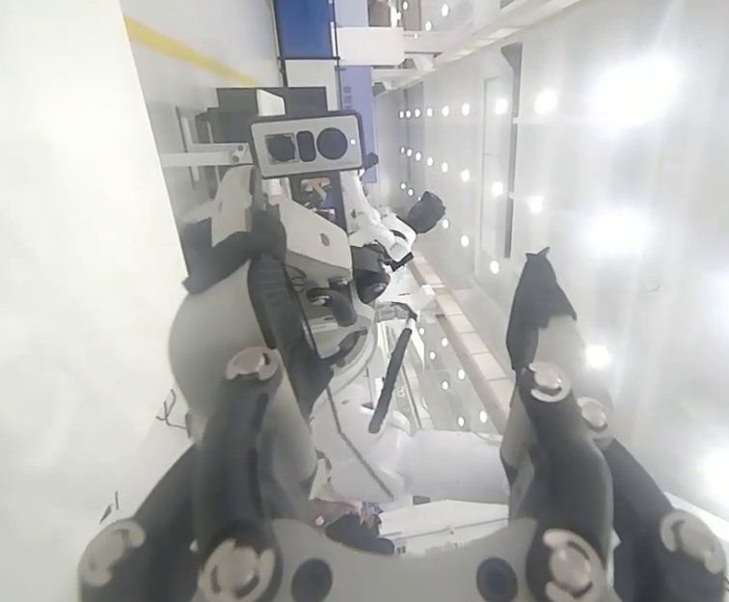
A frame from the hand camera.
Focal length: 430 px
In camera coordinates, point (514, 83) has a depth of 20.2 feet.
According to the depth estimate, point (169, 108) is 8.1 feet from the camera.
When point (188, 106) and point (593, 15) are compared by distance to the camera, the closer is point (188, 106).
